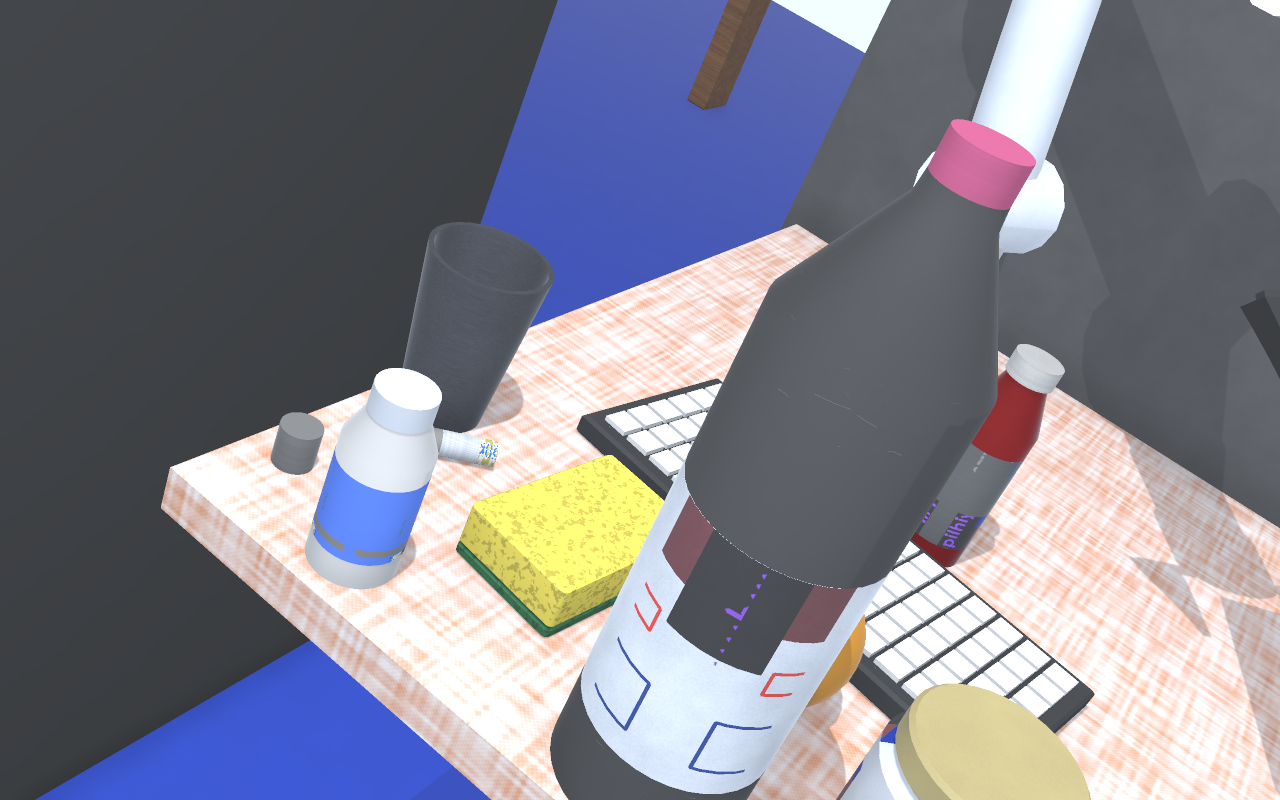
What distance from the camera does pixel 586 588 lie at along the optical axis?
617mm

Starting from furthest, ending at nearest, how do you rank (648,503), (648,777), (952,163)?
(648,503) → (648,777) → (952,163)

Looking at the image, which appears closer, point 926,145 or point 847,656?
point 847,656

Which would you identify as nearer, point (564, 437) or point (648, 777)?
point (648, 777)

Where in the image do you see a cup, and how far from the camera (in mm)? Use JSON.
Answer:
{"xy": [473, 315], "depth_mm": 673}

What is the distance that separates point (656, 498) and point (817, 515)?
0.249 meters

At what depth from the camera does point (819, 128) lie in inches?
164.28

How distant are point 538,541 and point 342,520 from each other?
95mm

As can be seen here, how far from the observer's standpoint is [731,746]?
1.663 ft

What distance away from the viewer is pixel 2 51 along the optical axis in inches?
31.67

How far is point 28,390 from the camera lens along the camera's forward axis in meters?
0.992

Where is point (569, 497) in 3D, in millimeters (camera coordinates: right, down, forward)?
(-36, 49, 662)

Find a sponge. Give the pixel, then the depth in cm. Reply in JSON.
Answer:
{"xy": [561, 541], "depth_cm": 63.1}

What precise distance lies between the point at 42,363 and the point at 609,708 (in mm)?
657

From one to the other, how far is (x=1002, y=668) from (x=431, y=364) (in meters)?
0.348

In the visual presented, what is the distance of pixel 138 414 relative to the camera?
111.4cm

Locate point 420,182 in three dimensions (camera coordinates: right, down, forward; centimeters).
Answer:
(-21.0, -20.8, 125.6)

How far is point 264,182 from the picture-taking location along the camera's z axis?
1.072m

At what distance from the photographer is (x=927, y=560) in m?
0.767
